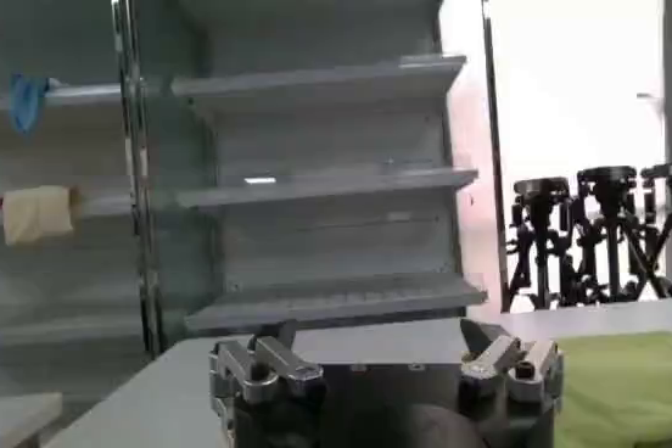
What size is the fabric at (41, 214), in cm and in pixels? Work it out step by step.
Actual span ≈ 18.4 cm
Edge pixels: (4, 218), (70, 211)
Apparent span = √((70 − 4)² + (218 − 211)²) = 66 px
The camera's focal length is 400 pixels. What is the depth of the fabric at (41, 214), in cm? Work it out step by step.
Depth = focal length × actual span / apparent span = 400 × 18.4 / 66 = 111.5 cm
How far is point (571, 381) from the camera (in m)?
0.434
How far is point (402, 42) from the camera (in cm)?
156.8
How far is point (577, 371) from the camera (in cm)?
44.9
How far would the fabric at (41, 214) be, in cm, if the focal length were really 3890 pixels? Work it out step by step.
Depth = focal length × actual span / apparent span = 3890 × 18.4 / 66 = 1084.5 cm
